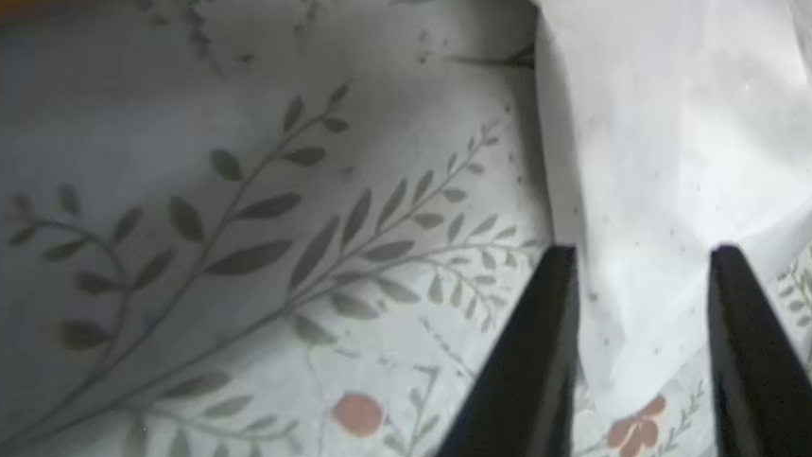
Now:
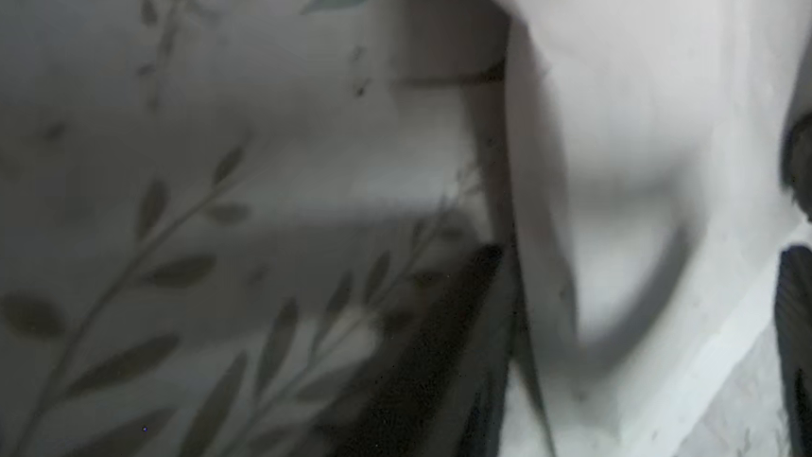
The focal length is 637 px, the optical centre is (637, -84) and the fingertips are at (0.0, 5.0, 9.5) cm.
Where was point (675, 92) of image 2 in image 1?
[651, 64]
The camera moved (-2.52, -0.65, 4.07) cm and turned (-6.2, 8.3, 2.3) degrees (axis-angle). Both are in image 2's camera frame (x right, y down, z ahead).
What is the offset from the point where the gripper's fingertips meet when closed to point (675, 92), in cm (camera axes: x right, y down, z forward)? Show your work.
Same point in image 1: (651, 64)
Lens distortion: small
Corrected for the turn = (651, 64) rotated by (6.2, -8.3, -2.3) degrees = (563, -5)
Parallax in x = 563 - 675 = -112 px
Pixels from centre = 563 - 637 = -74 px
Depth = (focal length * move right - pixels from centre * move ahead) / parallax = (637 * (-2.52) - (-74) * 4.07) / (-112) = (-1605.24 - (-301.18)) / (-112) = -1304.06 / (-112) = 11.6 cm
Right of the camera ~ 0.7 cm
Down from the camera ~ 3.0 cm
Offset = (right, down, depth) - fingertips = (0.7, 3.0, 11.6) - (0.0, 5.0, 9.5) = (0.7, -2.0, 2.1) cm
Between the fingers? no
